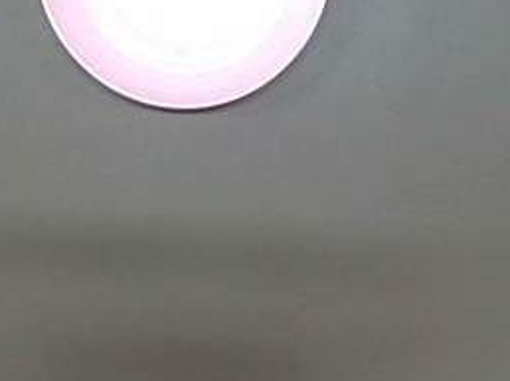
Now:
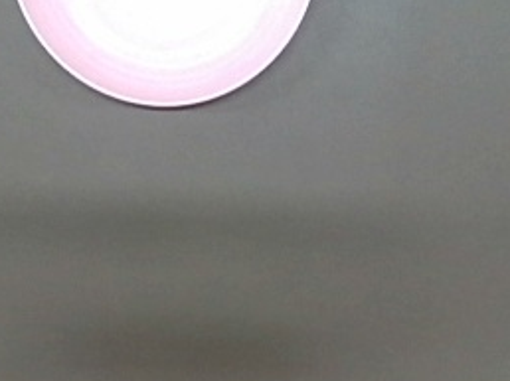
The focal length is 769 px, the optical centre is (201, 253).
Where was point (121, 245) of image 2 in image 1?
[135, 243]
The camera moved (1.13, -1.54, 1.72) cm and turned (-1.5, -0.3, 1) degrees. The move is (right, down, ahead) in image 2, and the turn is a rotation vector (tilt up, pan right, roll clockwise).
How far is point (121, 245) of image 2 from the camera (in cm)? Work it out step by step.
Match in image 1: (135, 243)
Lens distortion: small
Corrected for the turn = (135, 243) rotated by (1.5, 0.3, -1) degrees = (139, 224)
Disparity in y = 224 - 245 = -21 px
Pixels from centre = 224 - 253 = -29 px
Depth = (focal length × move down - pixels from centre × move ahead) / disparity = (769 × (-1.54) - (-29) × 1.72) / (-21) = (-1184.26 - (-49.88)) / (-21) = -1134.38 / (-21) = 54.0 cm
